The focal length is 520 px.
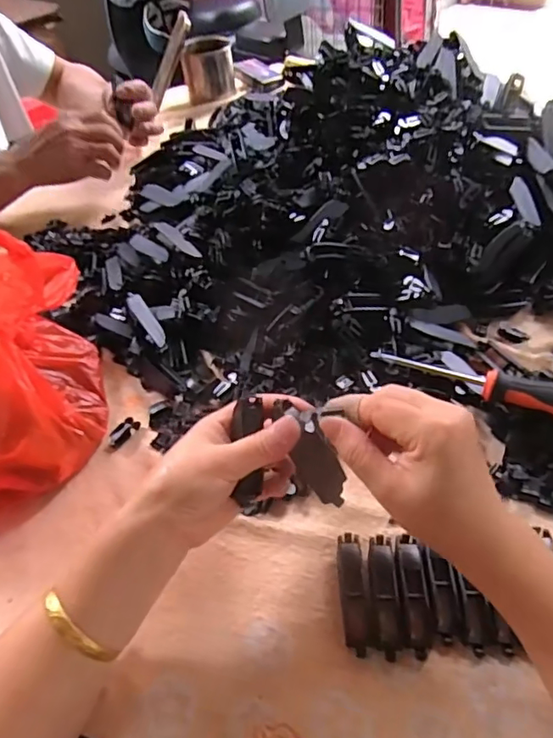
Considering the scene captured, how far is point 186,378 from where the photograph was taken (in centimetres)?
49.5

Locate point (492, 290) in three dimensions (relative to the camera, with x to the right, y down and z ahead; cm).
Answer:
(22.2, -8.1, 53.7)

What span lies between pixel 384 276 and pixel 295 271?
85 millimetres

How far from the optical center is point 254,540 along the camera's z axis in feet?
1.274

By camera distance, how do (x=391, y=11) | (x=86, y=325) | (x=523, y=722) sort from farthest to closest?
(x=391, y=11), (x=86, y=325), (x=523, y=722)

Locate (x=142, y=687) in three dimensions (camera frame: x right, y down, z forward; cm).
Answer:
(-8.4, 20.0, 32.8)

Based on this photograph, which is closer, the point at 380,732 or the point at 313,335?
the point at 380,732

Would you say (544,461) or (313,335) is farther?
(313,335)

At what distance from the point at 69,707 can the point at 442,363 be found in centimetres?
37.2

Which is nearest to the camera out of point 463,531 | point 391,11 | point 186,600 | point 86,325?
point 463,531

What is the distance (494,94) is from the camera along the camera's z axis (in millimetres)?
581

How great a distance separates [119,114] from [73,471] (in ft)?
1.839

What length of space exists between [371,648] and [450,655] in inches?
1.93

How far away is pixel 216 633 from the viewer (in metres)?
0.347

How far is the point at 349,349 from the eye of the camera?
1.563ft

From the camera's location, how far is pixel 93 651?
0.299m

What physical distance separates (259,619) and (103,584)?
11.4 cm

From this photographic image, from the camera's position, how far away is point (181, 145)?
72.2cm

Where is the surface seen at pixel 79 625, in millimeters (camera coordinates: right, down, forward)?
(-111, 144, 293)

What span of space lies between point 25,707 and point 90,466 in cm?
19.0

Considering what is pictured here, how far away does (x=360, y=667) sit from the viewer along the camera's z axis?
0.328 meters

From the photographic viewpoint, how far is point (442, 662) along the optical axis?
32.6 centimetres

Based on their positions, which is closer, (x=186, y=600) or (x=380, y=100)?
(x=186, y=600)
